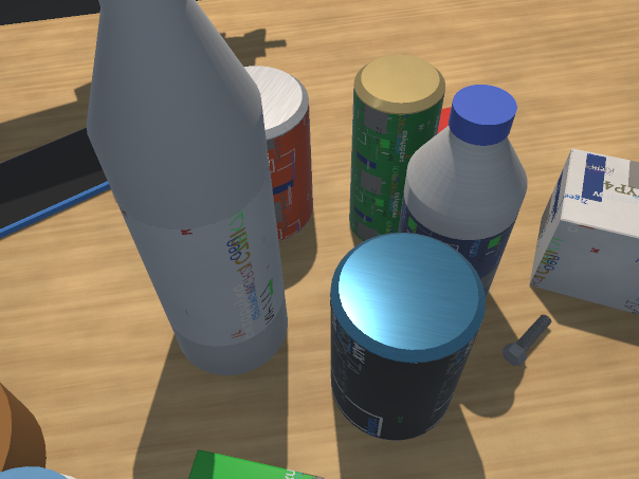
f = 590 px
[request] 85 cm: is the bolt at (x=525, y=342) farther than that from the camera? Answer yes or no.
[reply] no
[request] As seen in the photo, which lies farther from the camera: the can at (x=401, y=332) or the phone at (x=16, y=194)?
[reply] the phone
[request] How far off is the bottle at (x=469, y=181) from whoever took this picture (cm)? Round it.
[reply] 30 cm
[request] What distance is point (x=235, y=45) from the camera at (cm)? Round it.
[reply] 60 cm
[request] Between the can at (x=401, y=332) and the bolt at (x=525, y=342), what's the distance (cm)? Round it.
[reply] 14 cm
[request] Which of these is closer to the viewer: point (x=515, y=310) or point (x=50, y=475)?
[reply] point (x=50, y=475)
[request] For this image, determine the depth of point (x=68, y=191). Give it in cm. Round it.
[reply] 47 cm
